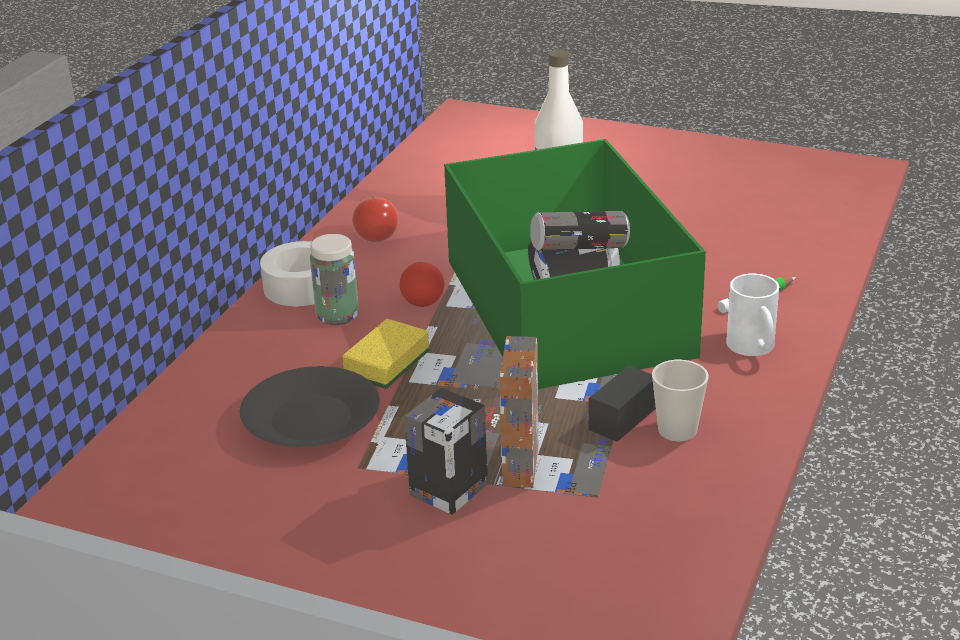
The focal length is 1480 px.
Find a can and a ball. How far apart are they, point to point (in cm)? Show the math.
Can: pixel (579, 230), depth ~ 207.6 cm
Ball: pixel (421, 284), depth ~ 217.1 cm
Difference across the image ~ 23.7 cm
Depth difference = 217.1 - 207.6 = 9.5 cm
Total distance = sqrt(difference across the image**2 + depth difference**2) = sqrt(23.7**2 + 9.5**2) = 25.5 cm
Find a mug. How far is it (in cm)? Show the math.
Pixel: (752, 314)
Opposite edges: (750, 355), (755, 274)
Apparent span = sqrt((755 - 750)**2 + (355 - 274)**2) = 81 px
Real span ~ 11.4 cm
Distance from the camera = focal length * real span / apparent span = 1480 * 11.4 / 81 = 208.3 cm
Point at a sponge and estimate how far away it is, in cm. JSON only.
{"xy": [387, 352], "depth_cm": 204.7}
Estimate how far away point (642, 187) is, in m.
2.161
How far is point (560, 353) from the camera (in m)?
2.000
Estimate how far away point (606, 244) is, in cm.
210.0
